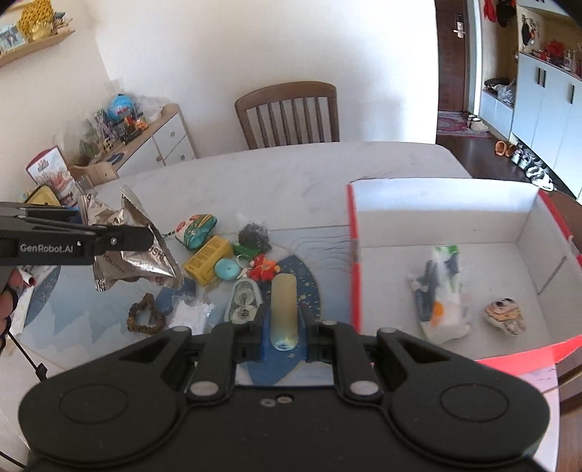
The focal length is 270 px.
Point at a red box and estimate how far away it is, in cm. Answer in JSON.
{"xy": [437, 225], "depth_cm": 31.7}
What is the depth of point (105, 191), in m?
0.708
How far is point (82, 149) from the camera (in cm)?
82.3
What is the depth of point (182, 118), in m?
1.190
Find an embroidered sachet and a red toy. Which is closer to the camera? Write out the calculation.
Embroidered sachet: pixel (196, 227), depth ~ 41.0 cm
Red toy: pixel (264, 269), depth ~ 35.4 cm
Compare the depths: 35.4 < 41.0
Closer: red toy
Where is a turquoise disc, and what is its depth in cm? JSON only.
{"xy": [227, 269], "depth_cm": 36.1}
